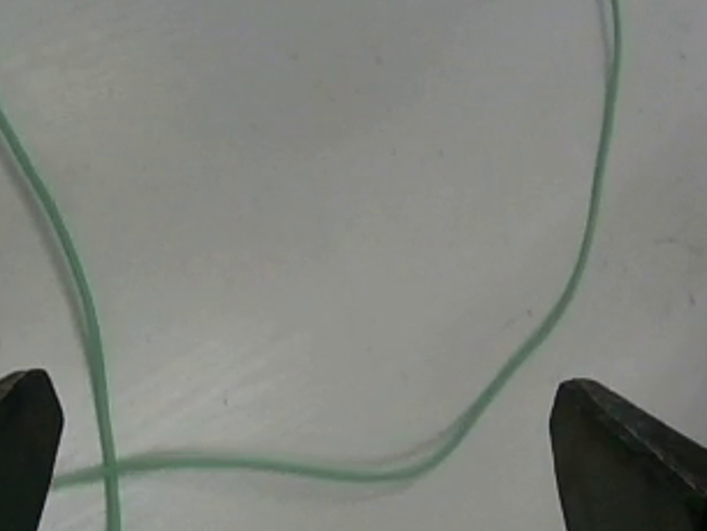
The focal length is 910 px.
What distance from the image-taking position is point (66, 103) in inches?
11.85

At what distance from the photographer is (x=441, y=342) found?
38.3 cm

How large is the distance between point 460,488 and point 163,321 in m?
0.151

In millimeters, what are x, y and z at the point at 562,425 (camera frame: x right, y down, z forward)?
(33, 25, 144)

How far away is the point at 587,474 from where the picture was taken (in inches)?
5.01

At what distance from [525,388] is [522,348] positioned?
0.058 ft

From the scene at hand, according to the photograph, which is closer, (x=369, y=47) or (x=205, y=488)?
(x=205, y=488)

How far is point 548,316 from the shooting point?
0.418 metres

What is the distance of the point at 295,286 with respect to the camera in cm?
34.6

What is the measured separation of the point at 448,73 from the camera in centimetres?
39.3

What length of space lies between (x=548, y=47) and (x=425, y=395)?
0.173 m

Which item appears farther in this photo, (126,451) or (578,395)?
(126,451)

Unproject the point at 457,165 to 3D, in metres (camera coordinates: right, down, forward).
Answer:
(0.045, -0.042, 0.393)

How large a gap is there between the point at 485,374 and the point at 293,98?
0.474ft

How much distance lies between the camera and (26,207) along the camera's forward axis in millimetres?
292

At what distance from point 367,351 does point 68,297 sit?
121 millimetres

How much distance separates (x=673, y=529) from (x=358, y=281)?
269 millimetres

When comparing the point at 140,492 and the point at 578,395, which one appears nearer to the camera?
the point at 578,395

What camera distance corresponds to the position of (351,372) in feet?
1.173

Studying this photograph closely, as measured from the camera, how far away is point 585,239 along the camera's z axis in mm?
434

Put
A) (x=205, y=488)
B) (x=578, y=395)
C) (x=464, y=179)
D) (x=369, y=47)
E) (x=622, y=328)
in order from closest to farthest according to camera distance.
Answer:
(x=578, y=395), (x=205, y=488), (x=369, y=47), (x=464, y=179), (x=622, y=328)

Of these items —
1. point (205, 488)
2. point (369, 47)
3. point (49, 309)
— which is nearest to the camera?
point (49, 309)

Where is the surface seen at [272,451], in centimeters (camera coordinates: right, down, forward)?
(-3.0, 6.9, 33.7)
